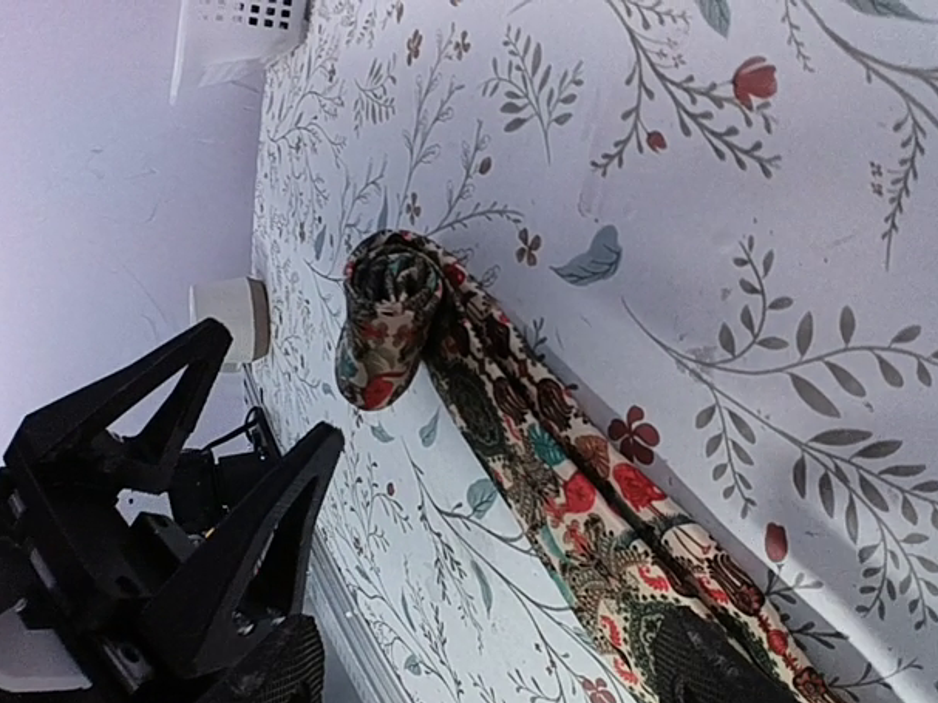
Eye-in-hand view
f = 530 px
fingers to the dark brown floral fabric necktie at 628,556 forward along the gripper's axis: 3 centimeters
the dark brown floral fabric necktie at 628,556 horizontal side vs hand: right
